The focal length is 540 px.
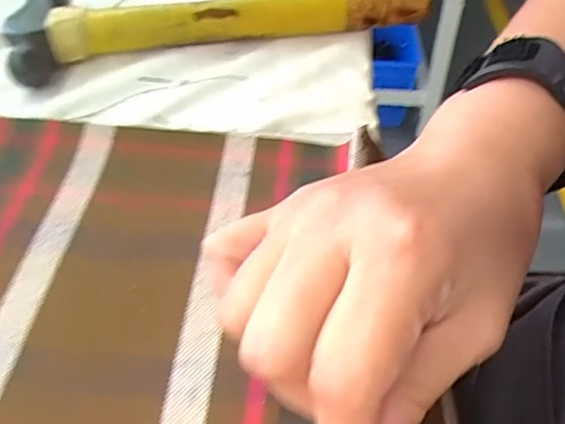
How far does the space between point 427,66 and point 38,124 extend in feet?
4.08

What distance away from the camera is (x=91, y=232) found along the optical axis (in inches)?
9.19

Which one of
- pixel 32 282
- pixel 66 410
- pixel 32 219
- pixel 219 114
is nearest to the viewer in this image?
pixel 66 410

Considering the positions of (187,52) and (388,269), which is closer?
(388,269)

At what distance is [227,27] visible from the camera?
1.114ft

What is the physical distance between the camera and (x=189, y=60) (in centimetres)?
33.5

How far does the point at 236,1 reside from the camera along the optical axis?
337mm

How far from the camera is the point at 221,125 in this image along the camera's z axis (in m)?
0.31

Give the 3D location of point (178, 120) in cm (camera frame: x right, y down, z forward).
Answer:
(-5.9, -5.2, 30.4)

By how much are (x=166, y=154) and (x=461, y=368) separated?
0.17 m

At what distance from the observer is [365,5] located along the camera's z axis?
0.34m

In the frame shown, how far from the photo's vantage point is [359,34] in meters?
0.36

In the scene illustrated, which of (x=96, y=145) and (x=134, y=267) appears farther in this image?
(x=96, y=145)

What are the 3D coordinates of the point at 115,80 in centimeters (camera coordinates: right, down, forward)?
(-10.1, -8.0, 32.3)

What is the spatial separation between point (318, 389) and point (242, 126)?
0.20 metres

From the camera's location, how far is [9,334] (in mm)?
201

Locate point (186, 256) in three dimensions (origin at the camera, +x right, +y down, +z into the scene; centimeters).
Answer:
(-4.0, 1.9, 22.6)

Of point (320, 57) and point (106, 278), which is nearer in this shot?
point (106, 278)

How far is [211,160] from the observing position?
0.26 m

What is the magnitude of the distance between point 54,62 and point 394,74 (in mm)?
1306

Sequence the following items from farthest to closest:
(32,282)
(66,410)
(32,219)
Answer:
(32,219), (32,282), (66,410)

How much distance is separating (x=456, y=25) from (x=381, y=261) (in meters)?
1.32

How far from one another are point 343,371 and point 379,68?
142.1 centimetres
